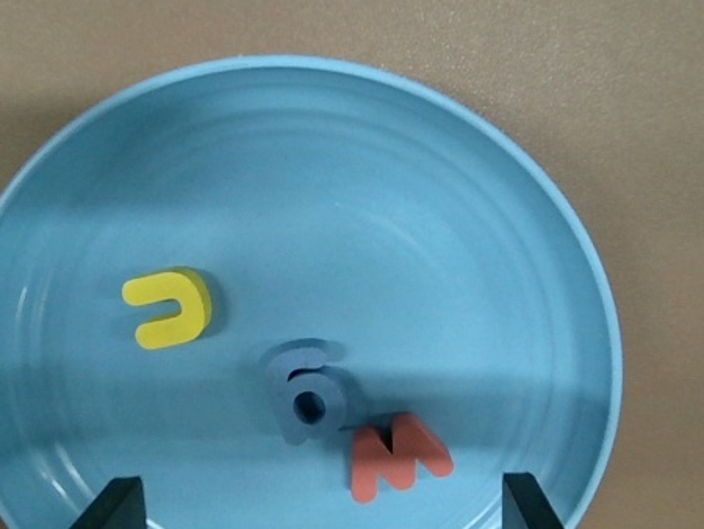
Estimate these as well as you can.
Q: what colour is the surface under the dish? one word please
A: brown
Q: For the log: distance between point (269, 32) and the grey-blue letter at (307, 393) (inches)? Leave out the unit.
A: 4.5
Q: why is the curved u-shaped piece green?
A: it's not green, it's yellow
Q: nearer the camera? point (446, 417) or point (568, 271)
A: point (568, 271)
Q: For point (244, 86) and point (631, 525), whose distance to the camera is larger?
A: point (631, 525)
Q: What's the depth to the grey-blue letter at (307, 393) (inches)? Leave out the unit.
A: 7.9
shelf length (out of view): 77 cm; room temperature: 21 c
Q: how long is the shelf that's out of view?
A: 77 cm
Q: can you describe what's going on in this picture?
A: a round blue dish sits on a plain brownish surface, with three colourful letter-shaped pieces inside it. one is yellow, one is a dull blue and one is red. two dark gripper tips poke in at the bottom edge.
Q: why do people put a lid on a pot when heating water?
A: it keeps the heat in so the water boils faster.
